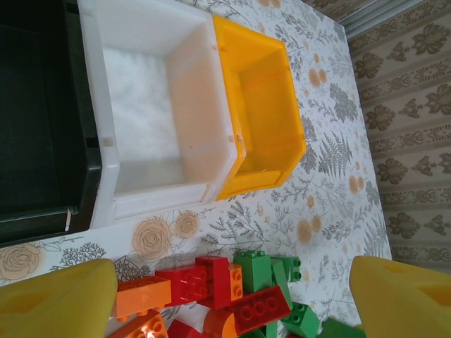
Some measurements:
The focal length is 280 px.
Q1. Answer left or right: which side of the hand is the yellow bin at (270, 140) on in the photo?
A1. Right.

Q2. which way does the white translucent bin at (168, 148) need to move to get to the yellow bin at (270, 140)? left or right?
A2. Right.

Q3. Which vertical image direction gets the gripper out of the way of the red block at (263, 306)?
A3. Up.

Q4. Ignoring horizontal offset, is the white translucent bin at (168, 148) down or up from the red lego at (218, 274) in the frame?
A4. Up.

